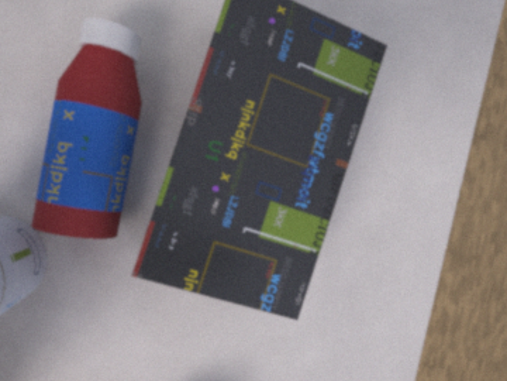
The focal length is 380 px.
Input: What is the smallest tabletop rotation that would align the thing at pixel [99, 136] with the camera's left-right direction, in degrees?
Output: 79
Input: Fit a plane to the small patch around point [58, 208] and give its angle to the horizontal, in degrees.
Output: 14
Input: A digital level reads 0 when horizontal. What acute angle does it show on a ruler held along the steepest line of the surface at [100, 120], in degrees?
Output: 18
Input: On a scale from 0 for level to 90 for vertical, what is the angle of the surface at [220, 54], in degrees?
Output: 0
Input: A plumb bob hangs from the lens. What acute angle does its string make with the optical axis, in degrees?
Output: 10
